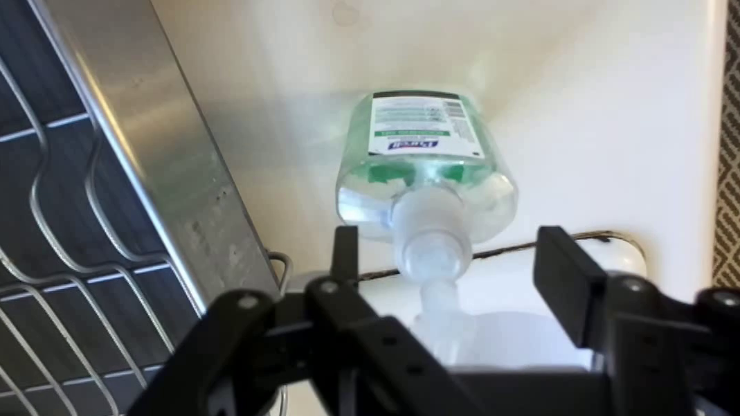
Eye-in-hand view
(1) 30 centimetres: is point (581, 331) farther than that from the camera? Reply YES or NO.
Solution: NO
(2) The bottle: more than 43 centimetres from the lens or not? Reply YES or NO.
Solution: NO
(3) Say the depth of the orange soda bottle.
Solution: I can't find the orange soda bottle in this picture.
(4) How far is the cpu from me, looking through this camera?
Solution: I don't see the cpu anywhere in the frame.
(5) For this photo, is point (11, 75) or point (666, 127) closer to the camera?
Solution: Point (11, 75) is closer to the camera.
